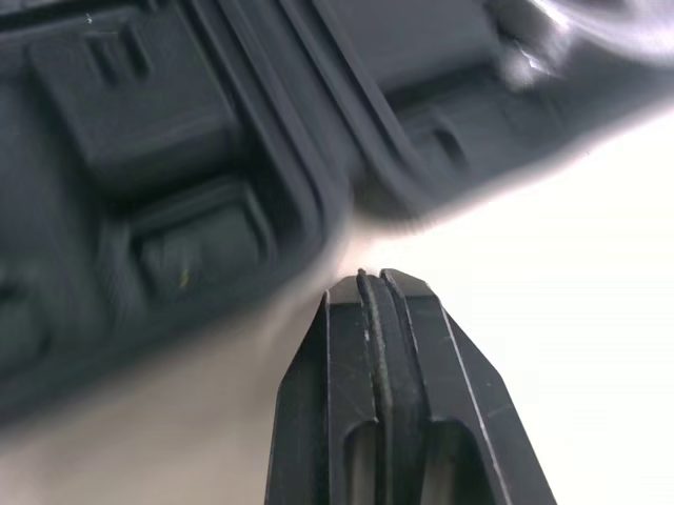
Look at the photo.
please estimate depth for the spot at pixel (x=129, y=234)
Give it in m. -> 0.088
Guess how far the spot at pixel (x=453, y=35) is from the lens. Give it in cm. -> 11.0
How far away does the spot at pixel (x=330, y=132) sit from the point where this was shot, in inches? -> 3.6
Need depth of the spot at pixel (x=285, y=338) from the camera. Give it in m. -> 0.092
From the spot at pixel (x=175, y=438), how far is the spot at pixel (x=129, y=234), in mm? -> 43
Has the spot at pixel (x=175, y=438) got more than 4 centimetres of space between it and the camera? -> Yes
